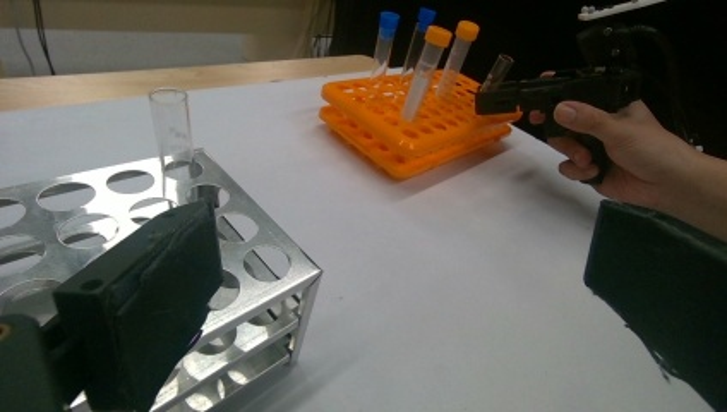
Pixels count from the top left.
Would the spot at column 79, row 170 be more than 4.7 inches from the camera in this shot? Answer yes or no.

Yes.

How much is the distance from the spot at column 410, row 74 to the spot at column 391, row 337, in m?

0.307 meters.

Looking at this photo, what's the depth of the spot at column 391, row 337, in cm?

22.4 centimeters.

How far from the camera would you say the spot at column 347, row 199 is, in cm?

31.7 centimeters.

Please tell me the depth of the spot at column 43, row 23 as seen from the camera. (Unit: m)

1.179 meters.

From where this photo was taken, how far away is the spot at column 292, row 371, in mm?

193 millimeters.

